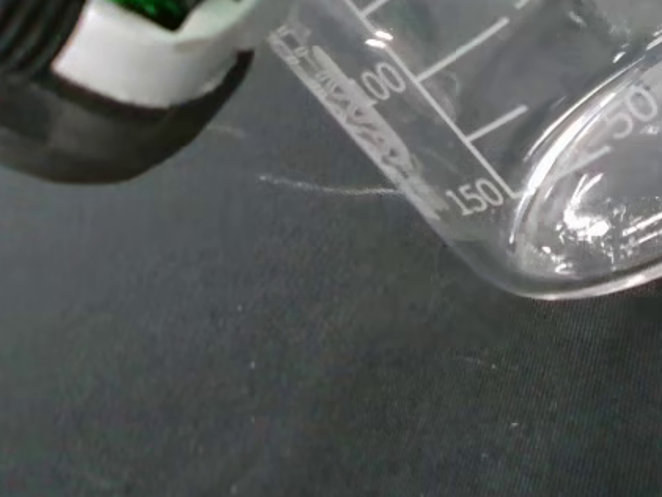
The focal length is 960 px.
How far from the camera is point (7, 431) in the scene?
0.22 metres

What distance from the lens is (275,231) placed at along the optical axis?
22.2 cm

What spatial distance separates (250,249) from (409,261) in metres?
0.05

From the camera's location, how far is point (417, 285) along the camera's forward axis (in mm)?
183

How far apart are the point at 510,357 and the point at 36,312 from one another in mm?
142

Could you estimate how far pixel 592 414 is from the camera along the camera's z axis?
14.2 centimetres

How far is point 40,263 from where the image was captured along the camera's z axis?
27.2 centimetres

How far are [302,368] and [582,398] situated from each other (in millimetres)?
57

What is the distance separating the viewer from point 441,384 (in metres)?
0.16

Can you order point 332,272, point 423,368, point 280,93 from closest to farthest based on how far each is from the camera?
point 423,368, point 332,272, point 280,93

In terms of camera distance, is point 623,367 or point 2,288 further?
point 2,288

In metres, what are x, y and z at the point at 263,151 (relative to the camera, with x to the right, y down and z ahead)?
(-0.018, -0.026, 0.253)

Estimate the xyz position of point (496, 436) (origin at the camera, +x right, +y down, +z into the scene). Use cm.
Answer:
(2.5, 2.9, 14.8)

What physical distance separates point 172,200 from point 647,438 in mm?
157

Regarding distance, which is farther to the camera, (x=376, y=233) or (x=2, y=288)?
(x=2, y=288)

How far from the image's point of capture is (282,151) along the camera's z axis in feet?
0.81

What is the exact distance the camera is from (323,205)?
220mm

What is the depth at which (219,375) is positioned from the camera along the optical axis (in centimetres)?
19.5

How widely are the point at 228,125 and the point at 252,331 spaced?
93mm

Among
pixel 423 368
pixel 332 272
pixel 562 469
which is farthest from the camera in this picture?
pixel 332 272

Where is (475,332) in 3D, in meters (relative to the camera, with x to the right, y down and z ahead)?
(0.025, 0.015, 0.166)

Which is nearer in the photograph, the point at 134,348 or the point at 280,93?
the point at 134,348
